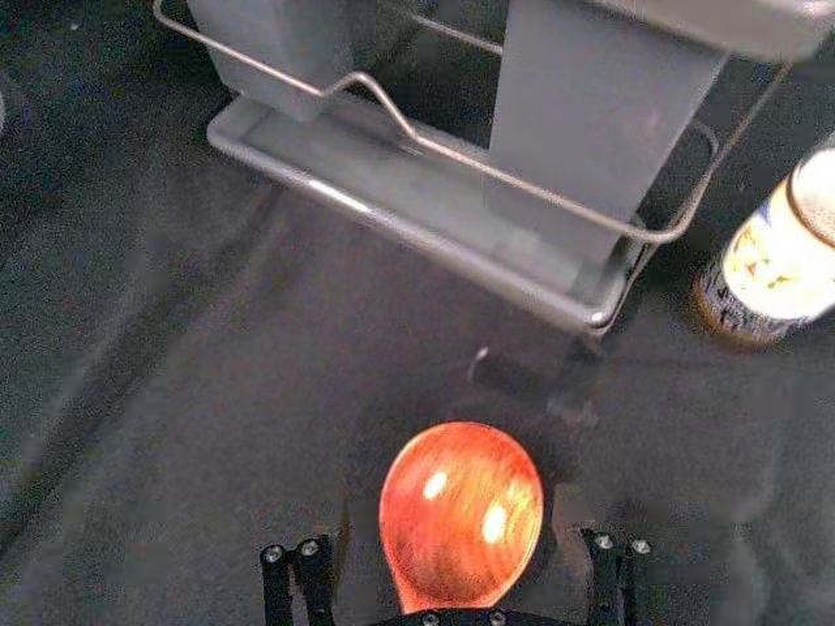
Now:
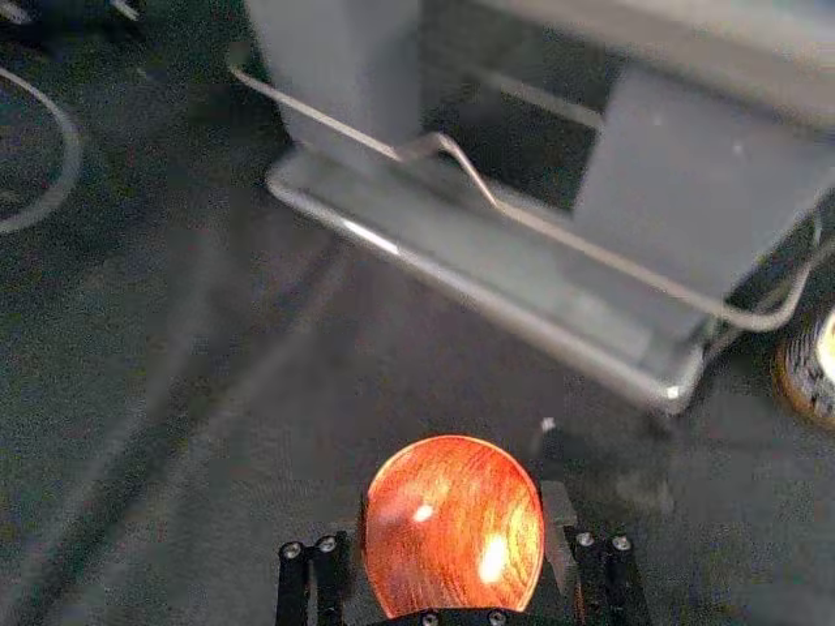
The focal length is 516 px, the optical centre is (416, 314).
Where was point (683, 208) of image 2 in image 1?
[582, 127]
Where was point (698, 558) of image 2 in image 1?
[621, 466]
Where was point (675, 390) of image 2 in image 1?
[600, 315]
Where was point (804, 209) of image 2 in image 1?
[682, 120]
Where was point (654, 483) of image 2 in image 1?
[581, 401]
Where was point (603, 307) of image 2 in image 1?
[533, 240]
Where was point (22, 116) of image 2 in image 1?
out of view
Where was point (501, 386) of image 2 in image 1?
[438, 320]
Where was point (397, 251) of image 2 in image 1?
[335, 195]
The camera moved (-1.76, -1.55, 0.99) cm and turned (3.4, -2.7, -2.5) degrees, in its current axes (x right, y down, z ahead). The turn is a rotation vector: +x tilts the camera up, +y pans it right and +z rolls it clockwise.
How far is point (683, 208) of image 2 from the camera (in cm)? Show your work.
Match in image 1: (582, 127)
Lens distortion: small
Without the rotation = (582, 127) rotated by (-3.4, 2.7, 2.5) degrees = (613, 166)
Parallax in x = 613 - 683 = -70 px
Pixels from centre = 613 - 416 = 197 px
Depth = (focal length * move right - pixels from centre * move ahead) / parallax = (516 * (-1.76) - 197 * 0.99) / (-70) = (-908.16 - 195.03) / (-70) = -1103.19 / (-70) = 15.8 cm
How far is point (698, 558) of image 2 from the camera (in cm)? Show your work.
Match in image 1: (621, 466)
Lens distortion: small
Without the rotation = (621, 466) rotated by (-3.4, 2.7, 2.5) degrees = (646, 513)
Parallax in x = 646 - 698 = -52 px
Pixels from centre = 646 - 416 = 230 px
Depth = (focal length * move right - pixels from centre * move ahead) / parallax = (516 * (-1.76) - 230 * 0.99) / (-52) = (-908.16 - 227.7) / (-52) = -1135.86 / (-52) = 21.8 cm
